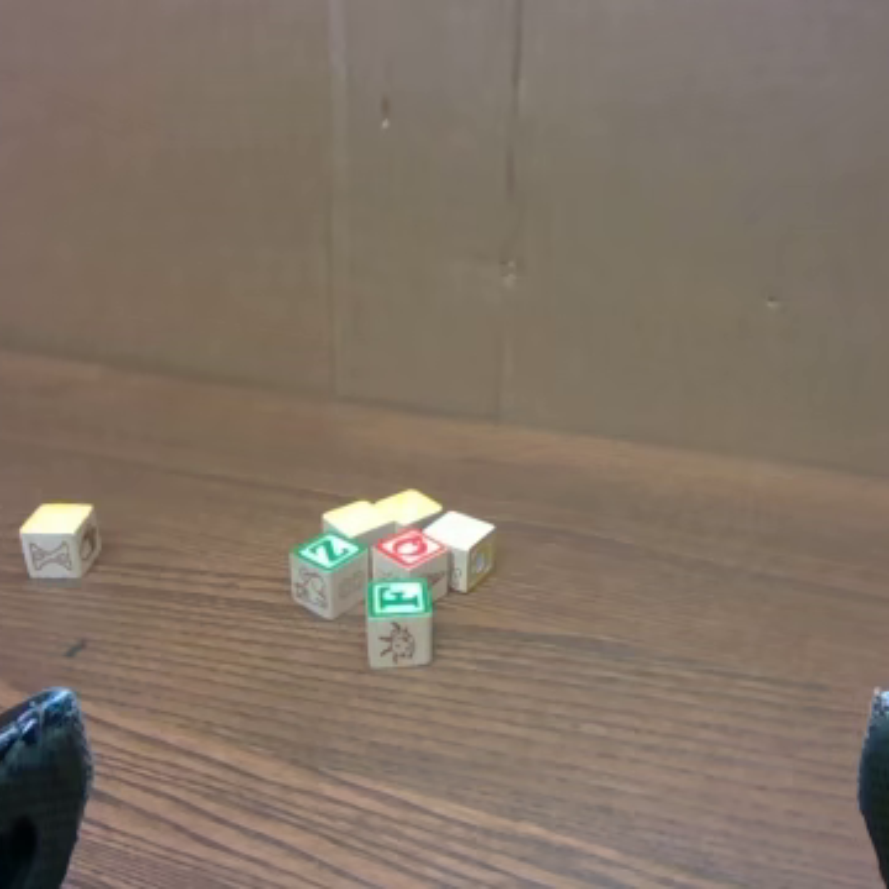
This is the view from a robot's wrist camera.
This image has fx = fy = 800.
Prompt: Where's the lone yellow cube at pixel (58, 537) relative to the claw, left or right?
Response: Left

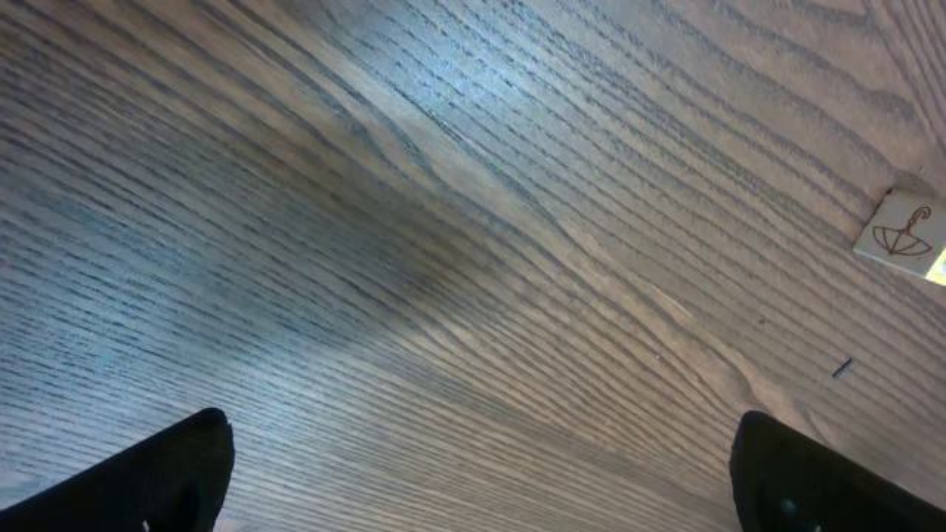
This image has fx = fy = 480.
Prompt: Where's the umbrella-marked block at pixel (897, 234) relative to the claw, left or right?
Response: Right

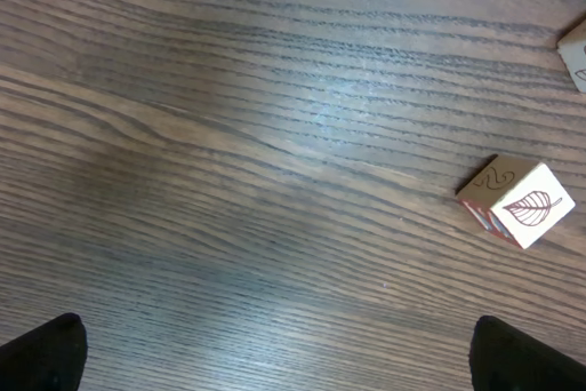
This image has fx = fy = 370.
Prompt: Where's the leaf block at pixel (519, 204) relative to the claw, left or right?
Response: Right

